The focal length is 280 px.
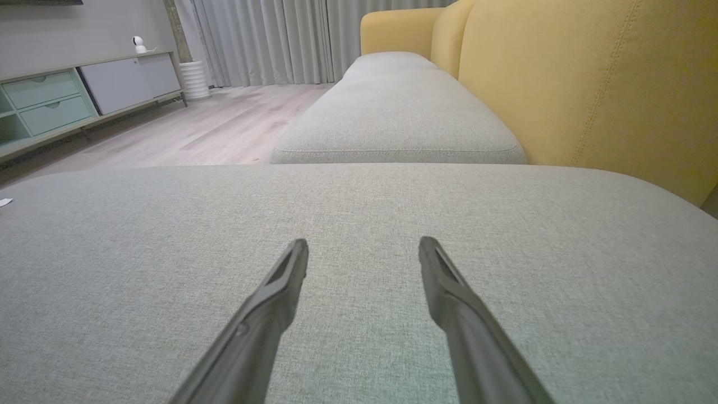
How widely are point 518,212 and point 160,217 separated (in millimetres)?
364

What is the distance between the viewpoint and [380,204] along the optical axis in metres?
0.287

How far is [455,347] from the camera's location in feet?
0.236

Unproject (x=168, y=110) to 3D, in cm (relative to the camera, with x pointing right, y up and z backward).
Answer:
(-181.0, 107.7, -256.9)

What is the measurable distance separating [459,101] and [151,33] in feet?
10.605

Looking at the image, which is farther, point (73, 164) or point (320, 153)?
point (73, 164)

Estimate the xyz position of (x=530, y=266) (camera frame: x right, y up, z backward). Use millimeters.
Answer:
(131, -32, -209)

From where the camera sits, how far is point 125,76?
1.993 m

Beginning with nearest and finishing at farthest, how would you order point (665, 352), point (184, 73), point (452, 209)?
point (665, 352) < point (452, 209) < point (184, 73)

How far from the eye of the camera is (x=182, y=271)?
8.52 inches

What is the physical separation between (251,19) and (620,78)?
12.516 ft

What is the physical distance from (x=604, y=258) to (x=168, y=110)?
328.0cm

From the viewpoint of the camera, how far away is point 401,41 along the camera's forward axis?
2.353 metres

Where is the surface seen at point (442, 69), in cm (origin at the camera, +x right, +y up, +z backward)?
(48.9, 91.1, -160.9)

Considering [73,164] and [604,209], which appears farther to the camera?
[73,164]

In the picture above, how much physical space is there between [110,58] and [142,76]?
27.8 cm

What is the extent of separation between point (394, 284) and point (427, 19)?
8.850ft

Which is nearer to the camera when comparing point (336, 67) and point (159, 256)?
point (159, 256)

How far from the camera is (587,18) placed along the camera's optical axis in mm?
428

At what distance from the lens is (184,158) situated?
1501 mm

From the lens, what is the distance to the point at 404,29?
7.523 ft

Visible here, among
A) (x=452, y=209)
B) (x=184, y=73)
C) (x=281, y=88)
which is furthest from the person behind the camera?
(x=281, y=88)

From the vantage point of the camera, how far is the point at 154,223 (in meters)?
0.274
